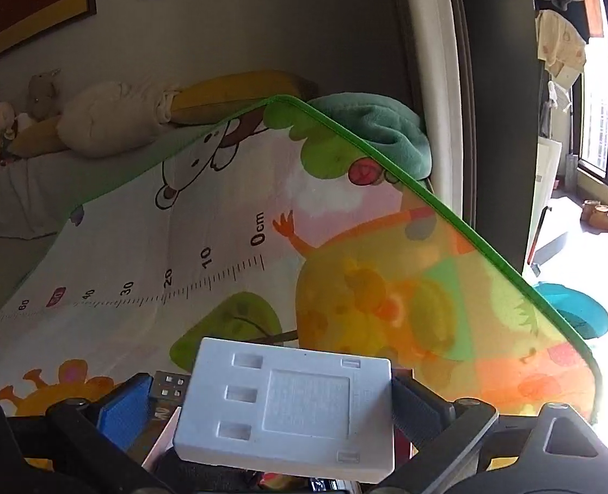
[request] For this image, determine the depth of the white plastic block at pixel (292, 410).
A) 0.05m B) 0.11m
[reply] B
[request] Tell me the distance from the camera to the spot at (302, 437).
A) 0.22m B) 0.11m C) 0.32m D) 0.16m
[reply] B
[request] please estimate depth for the spot at (167, 247)
A) 0.32m B) 0.66m
[reply] B
[request] I'm trying to figure out if the spot at (162, 69) or the spot at (111, 236) is closer to the camera. Which?
A) the spot at (111, 236) B) the spot at (162, 69)
[reply] A
[request] How far away from the viewer does the spot at (74, 104) sit?
A) 1.09m B) 1.85m C) 5.37m D) 3.15m
[reply] A
[request] Is the spot at (566, 372) more than 0.1m from where the picture was taken?
A) No B) Yes
[reply] B
